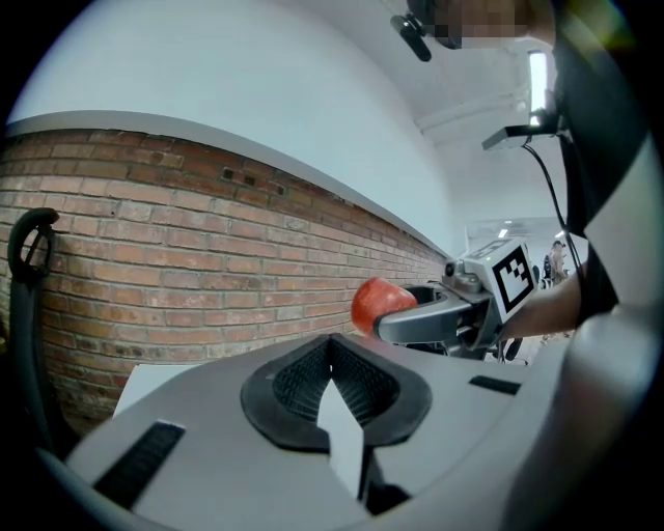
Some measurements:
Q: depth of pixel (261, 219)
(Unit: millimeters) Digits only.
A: 513
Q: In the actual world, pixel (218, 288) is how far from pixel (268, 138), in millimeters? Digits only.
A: 478
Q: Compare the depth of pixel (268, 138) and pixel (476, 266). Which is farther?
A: pixel (268, 138)
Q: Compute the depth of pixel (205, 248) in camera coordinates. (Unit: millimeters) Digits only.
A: 401
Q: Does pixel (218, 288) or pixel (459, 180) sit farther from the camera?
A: pixel (459, 180)
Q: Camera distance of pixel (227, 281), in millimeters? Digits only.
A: 448
